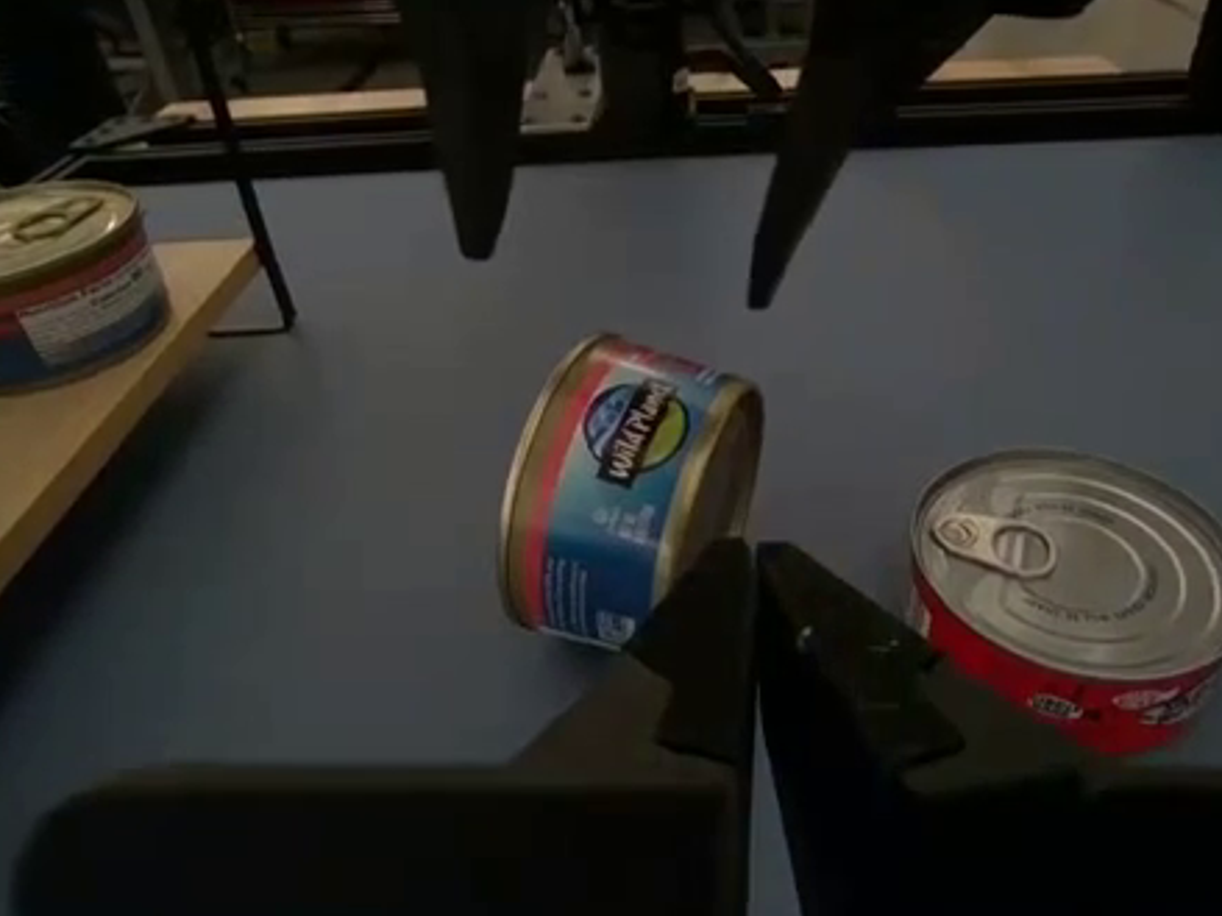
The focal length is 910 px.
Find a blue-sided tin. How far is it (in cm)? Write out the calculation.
Location: (630, 488)
Opposite edges: (580, 637), (673, 357)
Apparent span = √((673 - 580)² + (637 - 357)²) = 295 px
Physical span ≈ 7.5 cm
Distance from the camera = focal length · physical span / apparent span = 910 · 7.5 / 295 = 23.1 cm
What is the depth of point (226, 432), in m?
0.359
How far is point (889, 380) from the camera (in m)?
0.365
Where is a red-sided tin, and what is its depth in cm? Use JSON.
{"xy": [1081, 577], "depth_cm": 23.8}
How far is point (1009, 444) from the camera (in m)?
0.330
